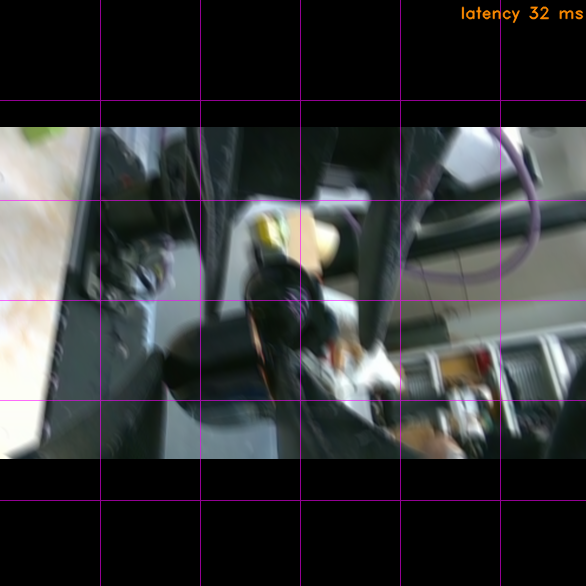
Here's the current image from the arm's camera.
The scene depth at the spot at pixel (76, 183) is 0.466 metres.
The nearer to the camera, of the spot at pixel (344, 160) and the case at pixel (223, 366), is the case at pixel (223, 366).
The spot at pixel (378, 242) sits 0.184 metres from the camera.
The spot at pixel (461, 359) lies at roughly 3.971 metres from the camera.
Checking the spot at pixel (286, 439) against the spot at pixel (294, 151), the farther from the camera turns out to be the spot at pixel (294, 151).
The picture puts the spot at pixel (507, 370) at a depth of 3.847 metres.
